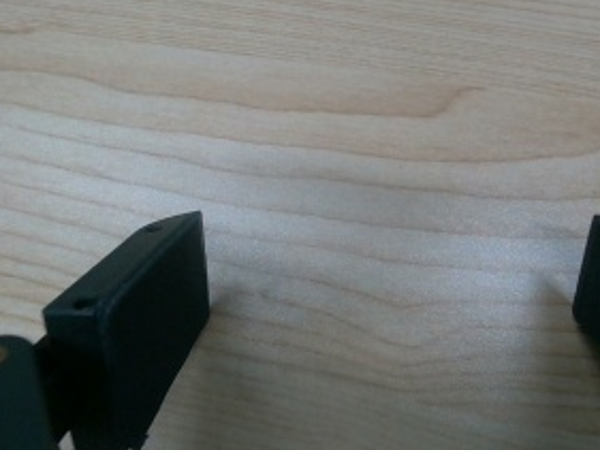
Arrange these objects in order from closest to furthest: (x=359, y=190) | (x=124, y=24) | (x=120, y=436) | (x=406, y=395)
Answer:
(x=120, y=436) < (x=406, y=395) < (x=359, y=190) < (x=124, y=24)

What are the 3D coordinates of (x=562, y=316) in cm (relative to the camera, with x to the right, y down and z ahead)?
(7.3, 2.6, 12.3)

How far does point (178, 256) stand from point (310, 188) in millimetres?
65

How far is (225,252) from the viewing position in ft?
0.46

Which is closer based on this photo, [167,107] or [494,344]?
[494,344]

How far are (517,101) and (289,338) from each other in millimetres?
106

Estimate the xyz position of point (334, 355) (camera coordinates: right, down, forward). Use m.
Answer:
(0.010, 0.036, 0.127)

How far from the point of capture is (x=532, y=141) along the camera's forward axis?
14.2 cm

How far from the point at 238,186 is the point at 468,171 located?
7.3 centimetres

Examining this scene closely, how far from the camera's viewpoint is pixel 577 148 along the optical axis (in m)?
0.14

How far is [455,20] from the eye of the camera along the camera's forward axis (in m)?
0.16

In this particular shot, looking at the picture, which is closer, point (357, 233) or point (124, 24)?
point (357, 233)

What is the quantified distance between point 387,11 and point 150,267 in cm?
13.5

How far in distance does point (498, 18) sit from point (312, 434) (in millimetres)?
152

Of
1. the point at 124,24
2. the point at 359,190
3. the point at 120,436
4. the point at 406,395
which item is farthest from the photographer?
the point at 124,24

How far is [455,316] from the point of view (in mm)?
127

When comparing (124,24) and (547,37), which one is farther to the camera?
(124,24)

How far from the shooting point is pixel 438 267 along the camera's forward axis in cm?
13.2

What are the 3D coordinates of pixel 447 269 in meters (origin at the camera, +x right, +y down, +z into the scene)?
(0.043, 0.013, 0.131)

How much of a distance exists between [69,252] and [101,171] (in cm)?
2.8

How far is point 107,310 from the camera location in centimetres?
6.7

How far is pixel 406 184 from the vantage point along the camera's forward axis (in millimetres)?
142

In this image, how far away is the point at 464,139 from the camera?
0.476ft
